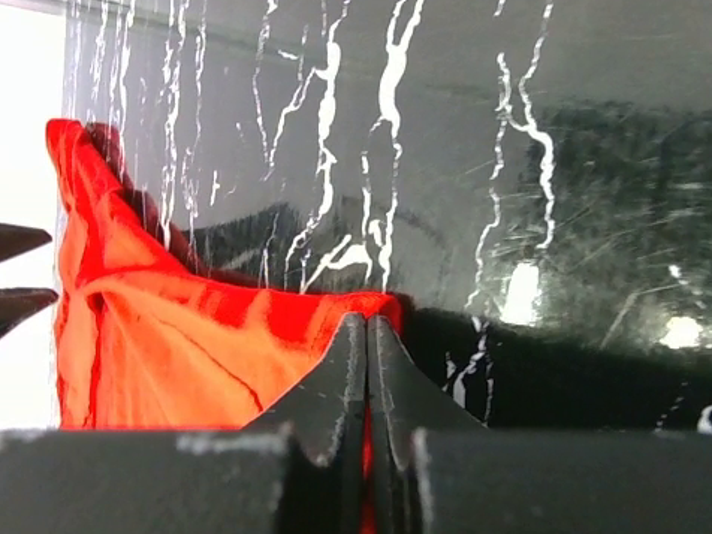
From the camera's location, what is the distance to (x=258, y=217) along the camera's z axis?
0.225 meters

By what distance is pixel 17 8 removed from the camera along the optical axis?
0.720 m

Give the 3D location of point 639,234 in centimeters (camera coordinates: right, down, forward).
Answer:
(4.7, -0.5, 9.4)

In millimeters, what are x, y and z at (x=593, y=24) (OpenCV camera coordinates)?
(42, -43, 101)

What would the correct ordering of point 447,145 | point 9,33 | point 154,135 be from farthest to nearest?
1. point 9,33
2. point 154,135
3. point 447,145

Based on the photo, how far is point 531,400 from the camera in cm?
11.4

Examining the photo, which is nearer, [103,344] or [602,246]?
[602,246]

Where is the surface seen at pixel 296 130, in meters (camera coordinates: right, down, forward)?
(-0.020, -0.046, 0.197)

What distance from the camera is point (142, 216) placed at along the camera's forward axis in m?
0.378

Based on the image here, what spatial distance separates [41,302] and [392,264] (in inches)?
13.91

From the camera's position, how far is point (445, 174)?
5.30 inches

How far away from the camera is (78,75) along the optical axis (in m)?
0.623

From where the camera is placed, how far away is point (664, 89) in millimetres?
90

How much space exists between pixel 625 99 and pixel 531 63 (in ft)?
0.076

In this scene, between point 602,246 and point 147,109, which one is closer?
point 602,246

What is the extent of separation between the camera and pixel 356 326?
13.3 centimetres

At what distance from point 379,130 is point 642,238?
0.268 ft

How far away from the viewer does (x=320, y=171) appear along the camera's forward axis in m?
0.184

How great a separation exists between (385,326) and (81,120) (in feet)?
1.881

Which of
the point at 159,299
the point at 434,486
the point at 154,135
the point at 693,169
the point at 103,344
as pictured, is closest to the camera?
the point at 434,486

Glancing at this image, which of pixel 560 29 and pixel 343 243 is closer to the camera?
pixel 560 29

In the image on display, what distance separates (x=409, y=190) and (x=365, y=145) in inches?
0.96

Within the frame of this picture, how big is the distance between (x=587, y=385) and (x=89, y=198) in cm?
46.3
